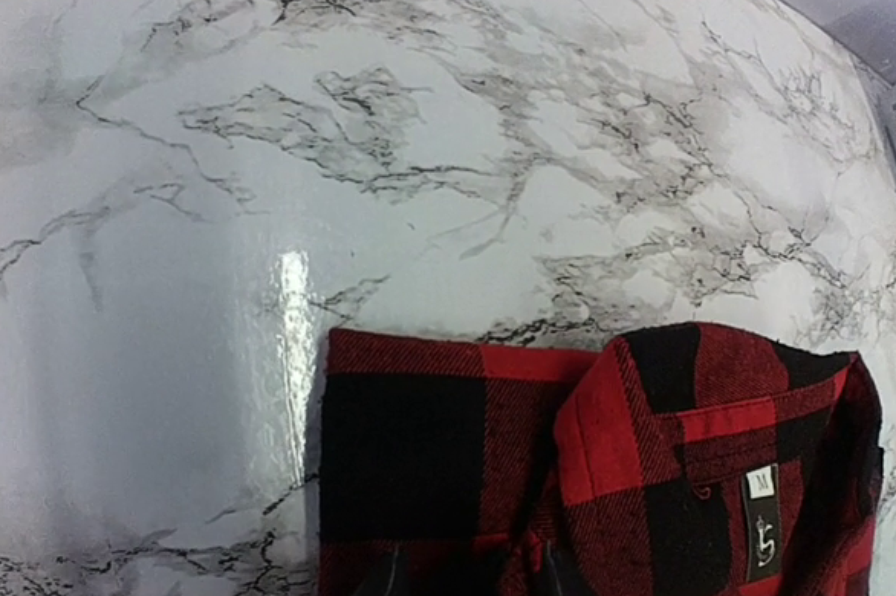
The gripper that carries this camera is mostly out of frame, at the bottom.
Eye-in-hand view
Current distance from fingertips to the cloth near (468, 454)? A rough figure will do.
3 cm.
